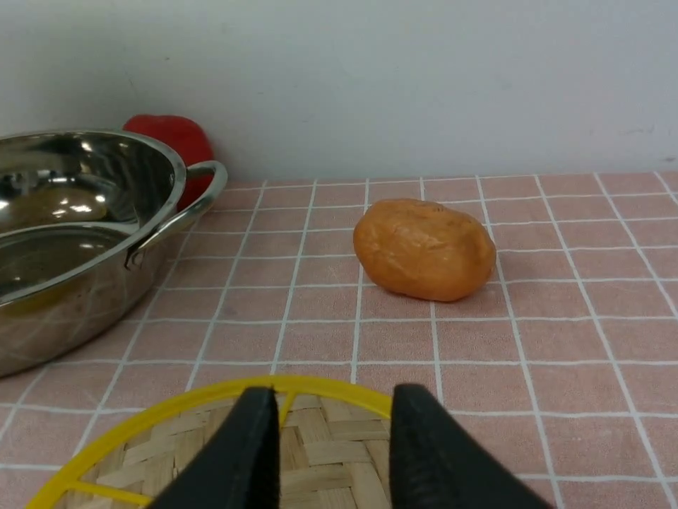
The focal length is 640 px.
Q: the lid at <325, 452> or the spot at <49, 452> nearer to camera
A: The closer one is the lid at <325, 452>.
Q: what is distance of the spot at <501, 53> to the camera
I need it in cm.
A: 50 centimeters.
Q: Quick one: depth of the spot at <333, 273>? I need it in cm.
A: About 44 centimeters.
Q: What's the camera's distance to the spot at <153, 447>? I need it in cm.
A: Roughly 30 centimeters from the viewpoint.
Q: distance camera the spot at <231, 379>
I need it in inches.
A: Roughly 14 inches.
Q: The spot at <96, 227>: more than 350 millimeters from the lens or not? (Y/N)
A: Y
